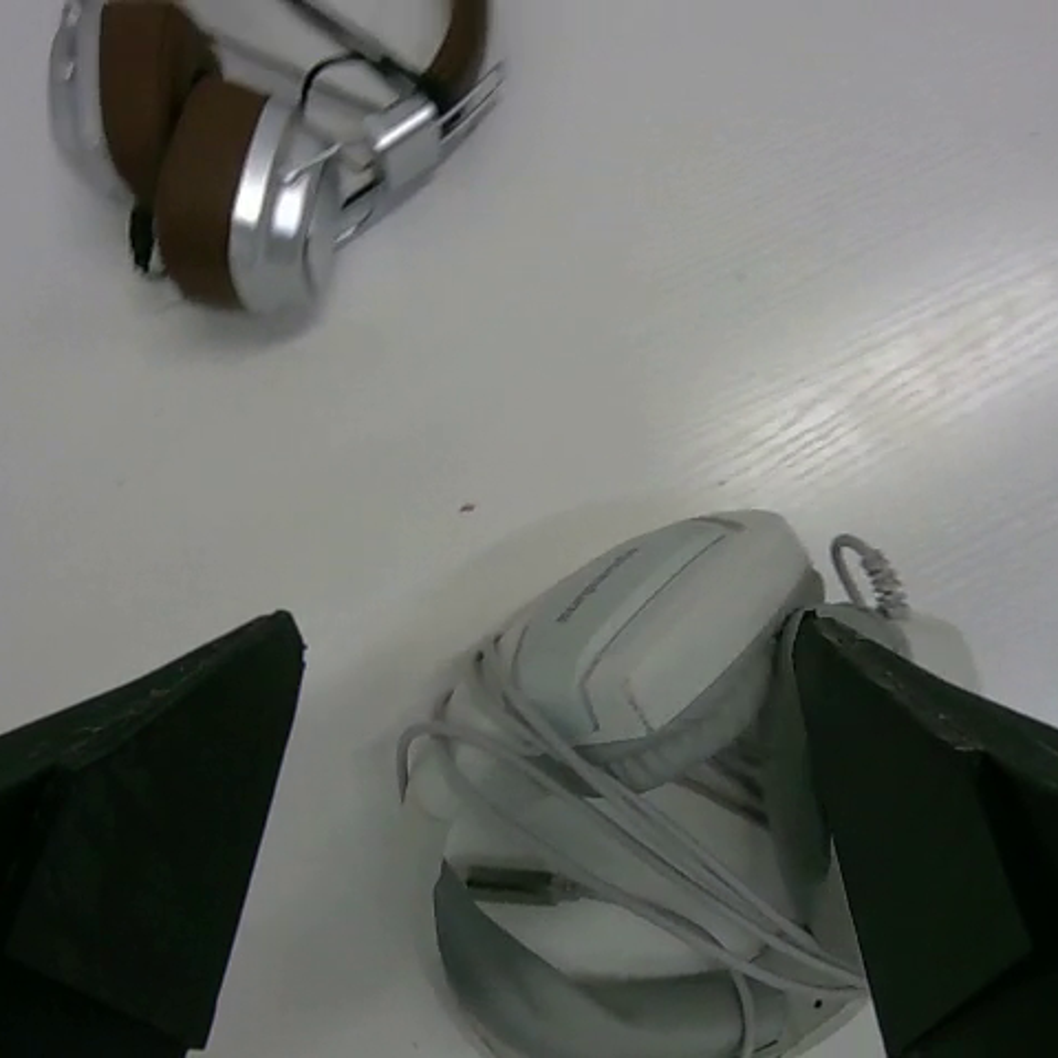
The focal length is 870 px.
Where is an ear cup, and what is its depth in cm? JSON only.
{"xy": [206, 159], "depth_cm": 27.5}
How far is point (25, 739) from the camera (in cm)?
9.3
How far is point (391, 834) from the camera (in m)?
0.34
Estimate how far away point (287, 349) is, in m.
0.35
